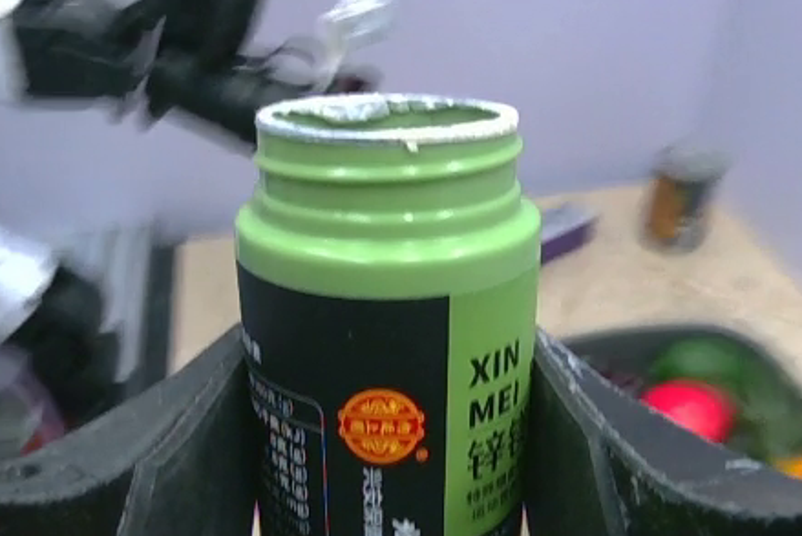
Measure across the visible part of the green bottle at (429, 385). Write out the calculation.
Real size ~ 4.3 cm
Endpoints: (251, 385), (527, 385)
Size in the image = 527 - 251 = 276 px
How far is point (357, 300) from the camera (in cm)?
9.6
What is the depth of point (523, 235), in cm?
10.3
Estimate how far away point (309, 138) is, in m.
0.094
